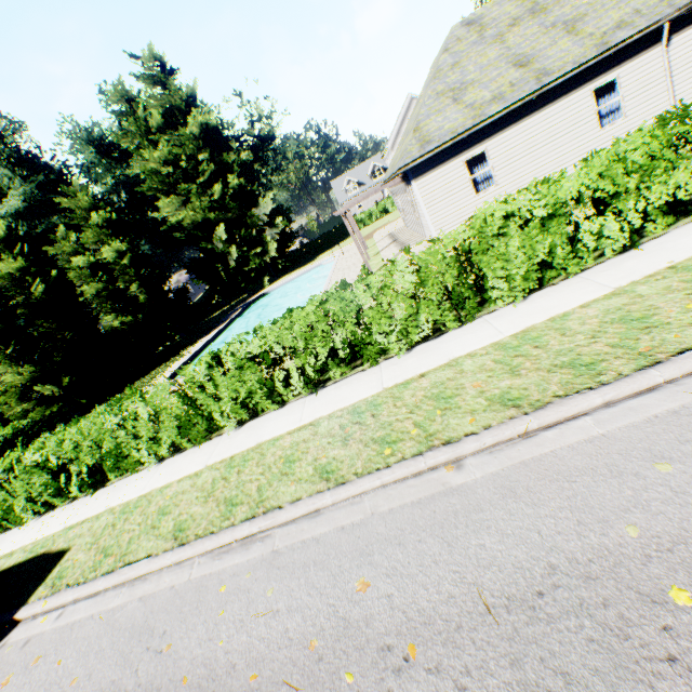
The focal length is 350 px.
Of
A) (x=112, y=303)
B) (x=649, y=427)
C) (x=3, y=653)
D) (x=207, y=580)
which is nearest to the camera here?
(x=649, y=427)

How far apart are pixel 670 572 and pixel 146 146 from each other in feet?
146

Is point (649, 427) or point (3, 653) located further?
point (3, 653)

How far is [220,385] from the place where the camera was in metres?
7.64

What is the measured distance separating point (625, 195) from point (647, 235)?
1182 millimetres

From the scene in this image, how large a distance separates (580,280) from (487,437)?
13.0 feet

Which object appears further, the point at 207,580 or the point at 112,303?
the point at 112,303

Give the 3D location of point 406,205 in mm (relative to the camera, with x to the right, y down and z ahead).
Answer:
(3382, -7891, 19500)

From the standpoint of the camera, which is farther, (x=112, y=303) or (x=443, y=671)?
(x=112, y=303)

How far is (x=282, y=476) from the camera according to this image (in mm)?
5402

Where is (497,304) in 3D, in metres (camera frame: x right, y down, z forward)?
(2.99, -0.82, 6.80)

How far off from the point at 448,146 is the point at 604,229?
9259mm

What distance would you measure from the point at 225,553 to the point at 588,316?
20.3 feet

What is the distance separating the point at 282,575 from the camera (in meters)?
3.92

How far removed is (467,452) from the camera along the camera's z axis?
13.5 ft

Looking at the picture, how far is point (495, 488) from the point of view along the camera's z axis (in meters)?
3.57

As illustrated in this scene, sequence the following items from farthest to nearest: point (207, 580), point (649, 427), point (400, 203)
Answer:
1. point (400, 203)
2. point (207, 580)
3. point (649, 427)

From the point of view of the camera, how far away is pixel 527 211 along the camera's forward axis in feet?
22.2

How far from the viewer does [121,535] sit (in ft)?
20.5

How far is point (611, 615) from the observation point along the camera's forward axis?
2324 mm

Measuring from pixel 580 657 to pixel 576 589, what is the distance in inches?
16.6

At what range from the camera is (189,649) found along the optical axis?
3.68 meters

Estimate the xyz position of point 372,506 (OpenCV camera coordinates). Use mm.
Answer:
(319, 1931, 4160)
